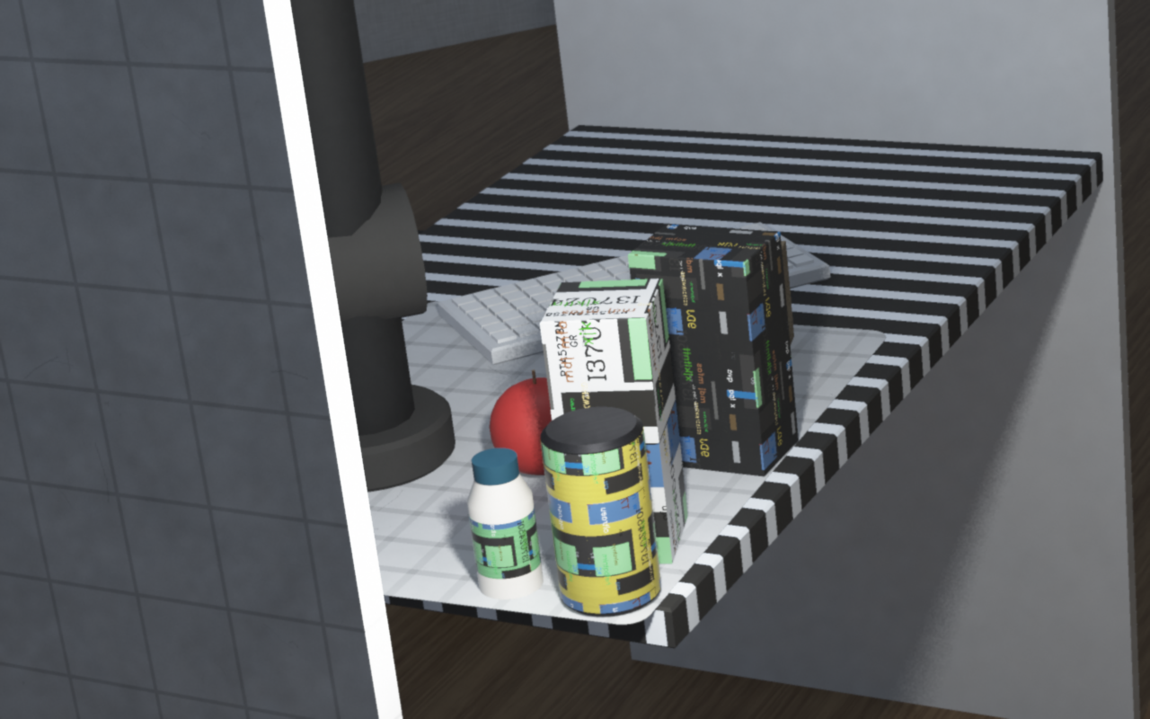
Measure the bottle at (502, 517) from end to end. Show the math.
Real size ≈ 10.0 cm
Endpoints: (493, 448), (513, 598)
Size in pixels = √((513 − 493)² + (598 − 448)²) = 151 px
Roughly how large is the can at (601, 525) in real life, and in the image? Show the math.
Real size ≈ 13.4 cm
Endpoints: (589, 407), (612, 616)
Size in pixels = √((612 − 589)² + (616 − 407)²) = 210 px
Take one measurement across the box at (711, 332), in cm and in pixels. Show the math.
Real size ≈ 17.4 cm
Endpoints: (702, 227), (724, 471)
Size in pixels = √((724 − 702)² + (471 − 227)²) = 245 px
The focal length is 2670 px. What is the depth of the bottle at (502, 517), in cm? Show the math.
Depth = focal length × real size ÷ size in pixels = 2670 × 10.0 ÷ 151 = 176.8 cm
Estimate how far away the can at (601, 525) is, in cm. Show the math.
Depth = focal length × real size ÷ size in pixels = 2670 × 13.4 ÷ 210 = 170.4 cm
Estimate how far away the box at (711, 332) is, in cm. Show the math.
Depth = focal length × real size ÷ size in pixels = 2670 × 17.4 ÷ 245 = 189.6 cm
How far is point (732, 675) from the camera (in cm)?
287.0
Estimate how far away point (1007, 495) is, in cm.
262.2
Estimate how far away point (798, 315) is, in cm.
215.0
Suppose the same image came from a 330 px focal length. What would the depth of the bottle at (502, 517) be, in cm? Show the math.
Depth = focal length × real size ÷ size in pixels = 330 × 10.0 ÷ 151 = 21.9 cm
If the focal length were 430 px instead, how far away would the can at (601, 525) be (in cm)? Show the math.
Depth = focal length × real size ÷ size in pixels = 430 × 13.4 ÷ 210 = 27.4 cm
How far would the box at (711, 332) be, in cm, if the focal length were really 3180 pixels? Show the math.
Depth = focal length × real size ÷ size in pixels = 3180 × 17.4 ÷ 245 = 225.8 cm
